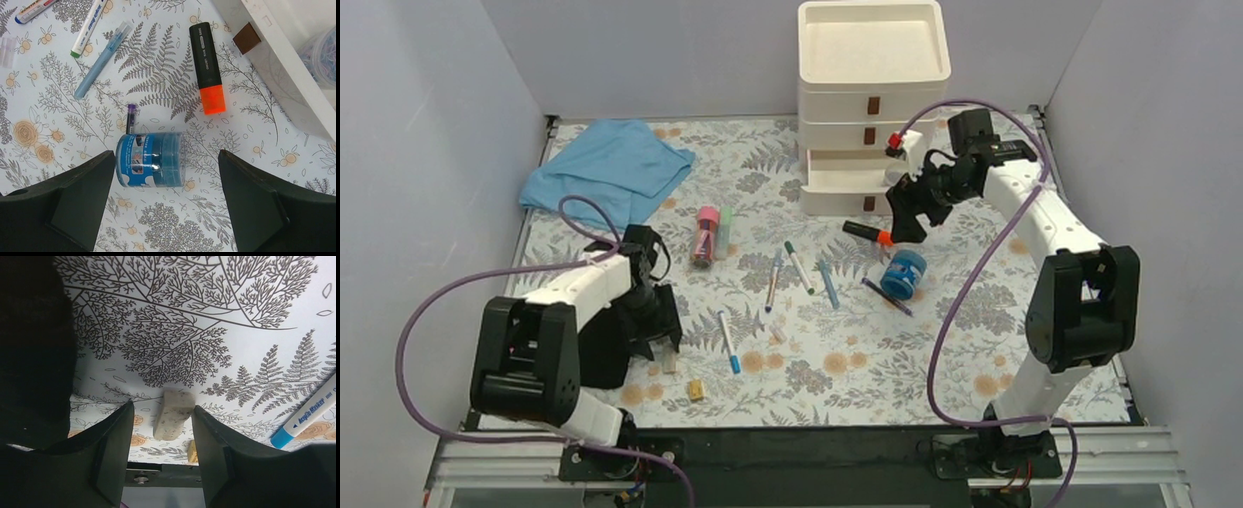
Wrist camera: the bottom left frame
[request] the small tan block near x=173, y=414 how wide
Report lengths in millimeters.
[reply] 21 millimeters
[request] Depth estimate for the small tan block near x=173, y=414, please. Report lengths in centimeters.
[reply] 14.0 centimeters
